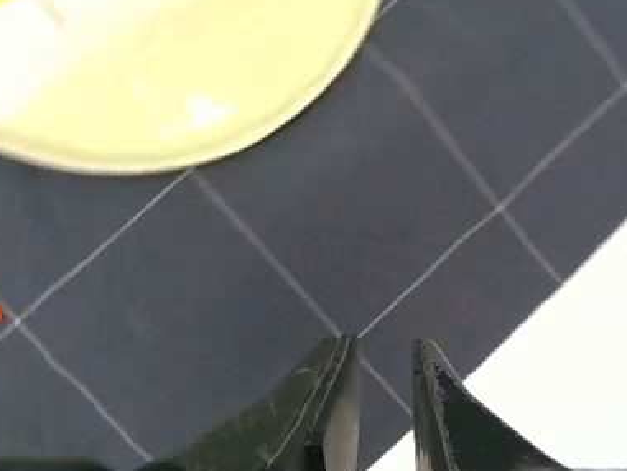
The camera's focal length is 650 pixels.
true distance the spot at pixel (147, 340) to the spot at pixel (84, 424)	3.9cm.
the spot at pixel (255, 455) distance to camera	7.9cm.
depth reading for the spot at pixel (535, 402)	27.6cm.
distance from camera to the spot at pixel (84, 424)	25.6cm.
the spot at pixel (427, 231) distance to camera	27.2cm.
